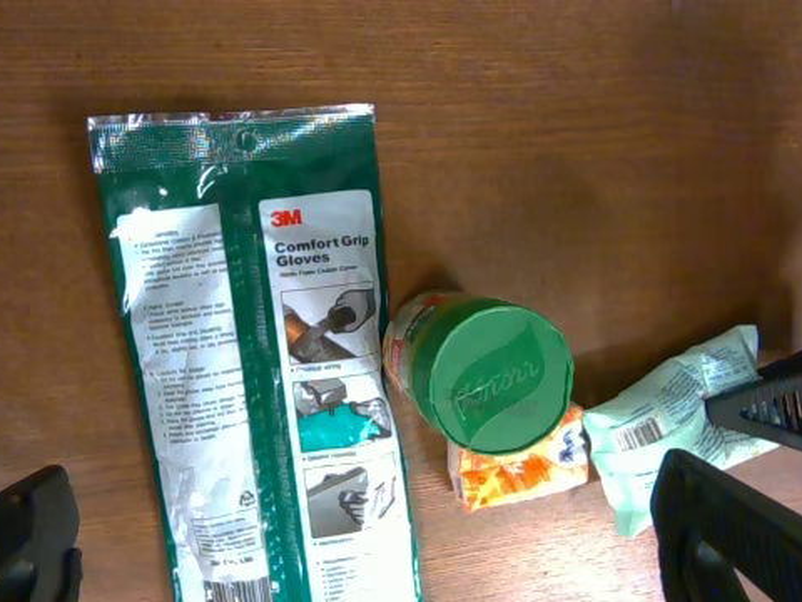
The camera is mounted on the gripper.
> In the camera image, is the green-lidded jar at (478, 360) up or down from the packet at (241, 199)?
down
> so is the white barcode label at (642, 433) more than 200mm from the fingertips in a straight line or what?
yes
> Say right or left: where are the gripper jaws relative to the green-lidded jar at (478, 360) in the photo?
left
> In terms of the image's left and right, which way does the packet at (241, 199) go to reach the white barcode label at (642, 433)?
right
